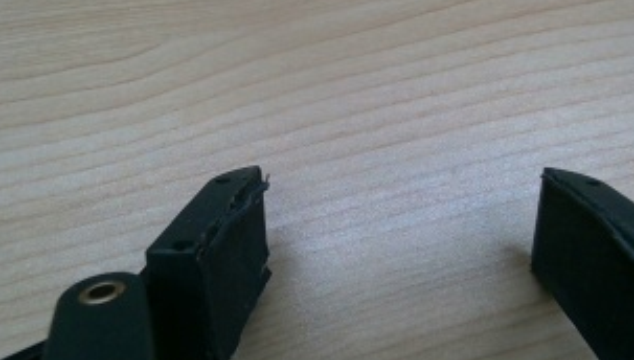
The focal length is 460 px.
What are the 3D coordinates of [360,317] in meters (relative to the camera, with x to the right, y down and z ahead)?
(0.010, 0.031, 0.103)

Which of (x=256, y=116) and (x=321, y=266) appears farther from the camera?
(x=256, y=116)

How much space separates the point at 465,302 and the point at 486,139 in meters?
0.046

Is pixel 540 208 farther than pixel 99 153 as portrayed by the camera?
No

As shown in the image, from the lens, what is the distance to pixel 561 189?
3.05 inches

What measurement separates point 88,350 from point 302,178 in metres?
0.076

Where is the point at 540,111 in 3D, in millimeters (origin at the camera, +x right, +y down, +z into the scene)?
(65, -20, 125)

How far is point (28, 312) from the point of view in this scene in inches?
4.34

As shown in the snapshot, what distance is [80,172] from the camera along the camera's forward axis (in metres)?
0.127

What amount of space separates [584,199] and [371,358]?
5.5 cm

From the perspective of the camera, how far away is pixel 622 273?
0.218 feet

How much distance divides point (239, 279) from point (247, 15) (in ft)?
0.340

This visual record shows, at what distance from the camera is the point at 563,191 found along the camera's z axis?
7.7cm

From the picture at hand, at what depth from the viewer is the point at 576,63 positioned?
0.436 feet

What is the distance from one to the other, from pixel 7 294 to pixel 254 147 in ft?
0.221

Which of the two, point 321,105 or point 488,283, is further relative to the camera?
point 321,105

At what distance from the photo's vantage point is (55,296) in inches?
4.39

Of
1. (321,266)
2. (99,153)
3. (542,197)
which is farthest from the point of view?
(99,153)

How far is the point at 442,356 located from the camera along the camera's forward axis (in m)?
0.097

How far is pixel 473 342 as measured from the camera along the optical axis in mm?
98

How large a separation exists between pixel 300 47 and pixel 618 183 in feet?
0.327

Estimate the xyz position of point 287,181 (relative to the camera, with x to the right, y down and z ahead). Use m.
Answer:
(-0.007, 0.000, 0.121)

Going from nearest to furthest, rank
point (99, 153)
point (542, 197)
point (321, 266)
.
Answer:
point (542, 197), point (321, 266), point (99, 153)
